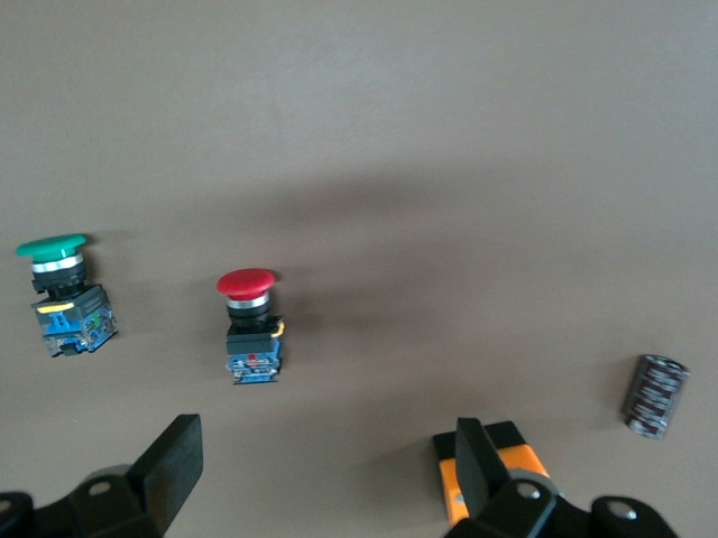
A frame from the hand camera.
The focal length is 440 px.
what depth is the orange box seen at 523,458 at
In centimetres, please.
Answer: It's 32.6cm away.
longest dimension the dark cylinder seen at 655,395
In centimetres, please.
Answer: Roughly 6.6cm.
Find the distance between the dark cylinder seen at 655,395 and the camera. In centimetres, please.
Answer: Roughly 34.1cm.
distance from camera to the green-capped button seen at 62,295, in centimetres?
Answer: About 28.4cm from the camera.
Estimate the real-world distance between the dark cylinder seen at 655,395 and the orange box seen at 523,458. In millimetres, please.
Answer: 120mm or so.
